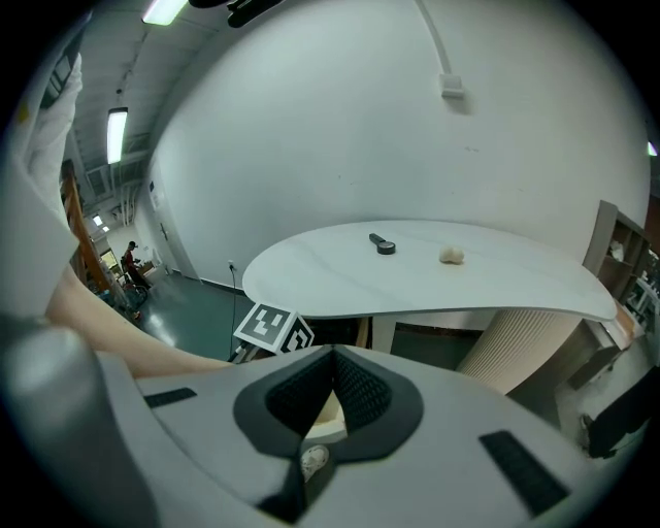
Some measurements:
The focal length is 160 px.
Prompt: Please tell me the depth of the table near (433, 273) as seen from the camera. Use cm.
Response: 29.1 centimetres.

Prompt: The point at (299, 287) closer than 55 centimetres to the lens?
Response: Yes.

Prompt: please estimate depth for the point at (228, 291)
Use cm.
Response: 177.0 centimetres.

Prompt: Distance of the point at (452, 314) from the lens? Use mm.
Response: 802 millimetres.

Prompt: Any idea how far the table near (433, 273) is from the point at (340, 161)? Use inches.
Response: 24.9 inches.

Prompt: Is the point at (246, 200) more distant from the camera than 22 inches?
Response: Yes.

